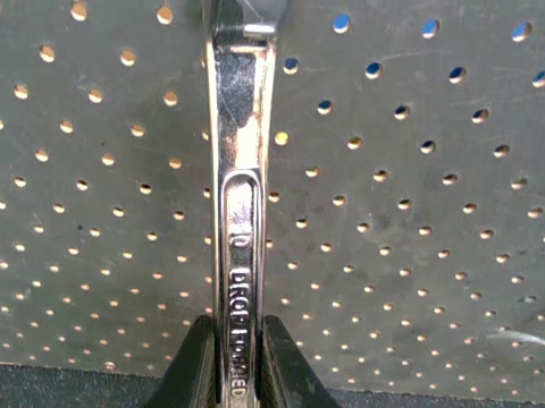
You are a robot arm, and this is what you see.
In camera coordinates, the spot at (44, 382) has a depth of 226 mm.
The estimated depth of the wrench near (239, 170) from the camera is 71 mm.
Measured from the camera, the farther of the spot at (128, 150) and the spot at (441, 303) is the spot at (441, 303).
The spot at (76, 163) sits 135 mm from the camera.
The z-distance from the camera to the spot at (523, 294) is 191 mm.
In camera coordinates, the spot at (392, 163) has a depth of 141 mm.
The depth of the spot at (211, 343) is 85 mm.
